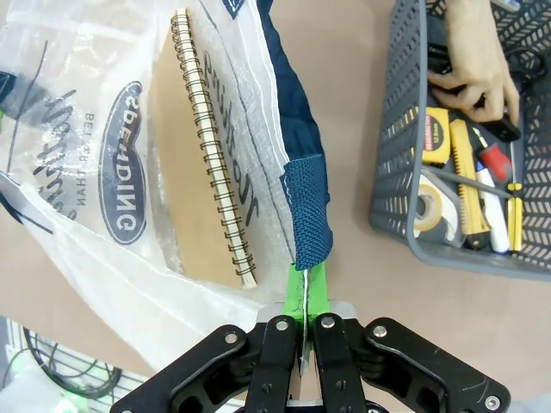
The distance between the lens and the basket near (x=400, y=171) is 9.1 inches.
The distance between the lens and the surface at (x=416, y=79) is 8.2 inches.
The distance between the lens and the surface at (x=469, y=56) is 9.1 inches.
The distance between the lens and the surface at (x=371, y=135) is 12.7 inches.
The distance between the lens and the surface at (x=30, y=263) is 12.9 inches.
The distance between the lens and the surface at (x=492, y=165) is 12.0 inches.
